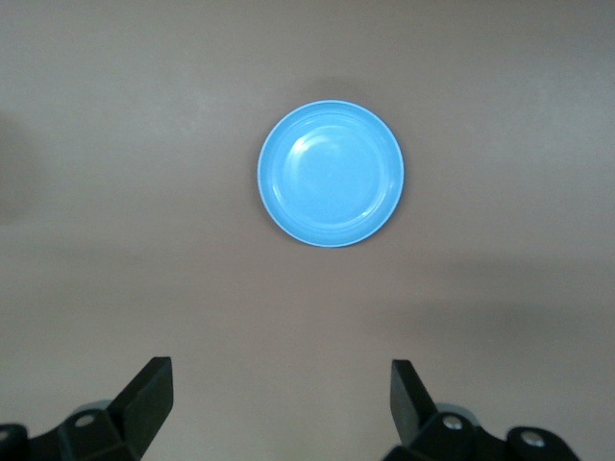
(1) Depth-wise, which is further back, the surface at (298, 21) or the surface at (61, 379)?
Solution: The surface at (61, 379) is further.
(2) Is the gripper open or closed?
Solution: The gripper is open.
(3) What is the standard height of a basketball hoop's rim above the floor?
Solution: 10 feet (about 3.05 metres)
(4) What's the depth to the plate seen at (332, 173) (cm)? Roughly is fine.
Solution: It's roughly 52 cm from the lens.
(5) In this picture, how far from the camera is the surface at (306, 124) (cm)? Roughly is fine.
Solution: That's 51 cm.
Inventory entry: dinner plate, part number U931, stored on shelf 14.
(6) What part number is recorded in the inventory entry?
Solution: The recorded part number is U931.
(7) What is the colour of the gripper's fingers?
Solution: Black
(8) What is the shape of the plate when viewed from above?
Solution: Round
